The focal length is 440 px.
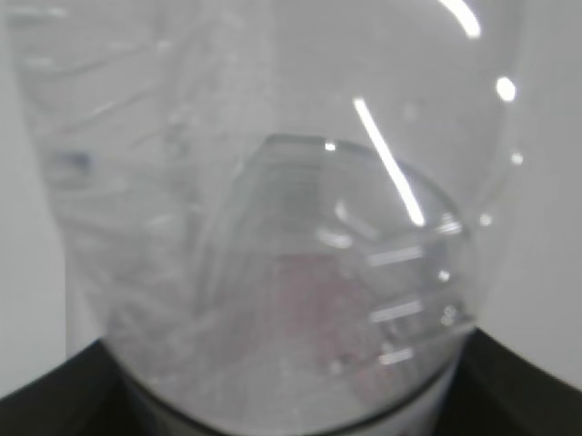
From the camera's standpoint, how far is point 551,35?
351 mm

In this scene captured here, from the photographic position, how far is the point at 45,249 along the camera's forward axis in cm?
40.7

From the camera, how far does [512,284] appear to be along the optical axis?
0.310 meters

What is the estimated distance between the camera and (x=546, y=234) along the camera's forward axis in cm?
31.5

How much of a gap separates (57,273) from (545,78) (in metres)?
0.455

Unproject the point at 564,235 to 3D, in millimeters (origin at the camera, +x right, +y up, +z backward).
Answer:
(191, -24, -317)

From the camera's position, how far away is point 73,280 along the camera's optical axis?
0.462m

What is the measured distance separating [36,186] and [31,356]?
0.147 m

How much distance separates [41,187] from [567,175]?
427 millimetres

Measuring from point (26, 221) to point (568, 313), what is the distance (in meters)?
0.423

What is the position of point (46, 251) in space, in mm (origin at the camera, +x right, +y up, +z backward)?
(-224, -45, -409)

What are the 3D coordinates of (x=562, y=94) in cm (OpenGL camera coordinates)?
(20.4, 8.1, -34.0)

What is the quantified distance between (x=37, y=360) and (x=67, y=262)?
0.318ft

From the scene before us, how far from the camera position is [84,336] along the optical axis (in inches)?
18.70

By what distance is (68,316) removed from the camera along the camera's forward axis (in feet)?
1.507

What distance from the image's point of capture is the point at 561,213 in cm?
32.0

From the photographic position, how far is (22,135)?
366 millimetres

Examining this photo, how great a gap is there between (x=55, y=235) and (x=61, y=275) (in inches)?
1.69
